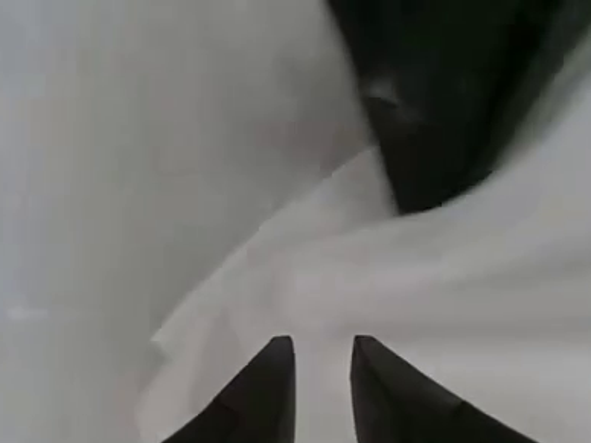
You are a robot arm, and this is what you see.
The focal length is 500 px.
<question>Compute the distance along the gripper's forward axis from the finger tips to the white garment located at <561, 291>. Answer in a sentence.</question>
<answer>For the fingertips to be even with the white garment located at <561, 291>, the arm must advance 4 centimetres.</answer>
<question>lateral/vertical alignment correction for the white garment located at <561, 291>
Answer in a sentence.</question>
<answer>The horizontal and vertical correction to target the white garment located at <561, 291> is 7 centimetres right and 0 centimetres up.</answer>
